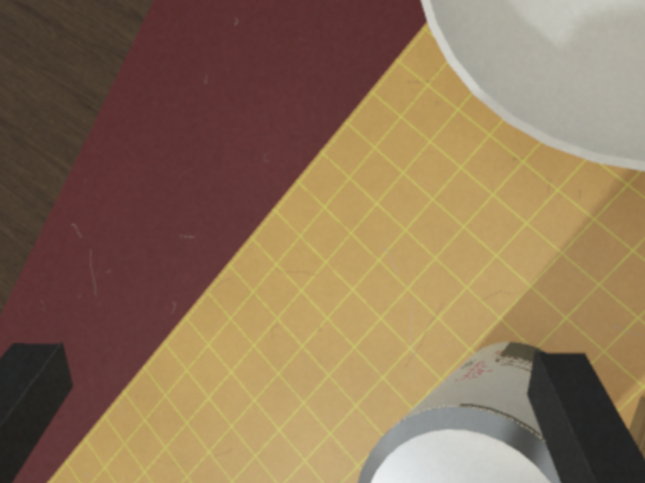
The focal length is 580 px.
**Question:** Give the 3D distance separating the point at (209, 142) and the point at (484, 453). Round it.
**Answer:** 9 inches

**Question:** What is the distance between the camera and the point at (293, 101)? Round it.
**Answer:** 12 inches

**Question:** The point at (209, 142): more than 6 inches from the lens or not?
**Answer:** Yes

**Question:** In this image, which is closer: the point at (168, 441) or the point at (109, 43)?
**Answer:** The point at (168, 441)

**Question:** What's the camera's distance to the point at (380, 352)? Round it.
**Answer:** 11 inches

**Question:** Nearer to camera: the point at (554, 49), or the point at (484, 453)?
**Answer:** The point at (484, 453)

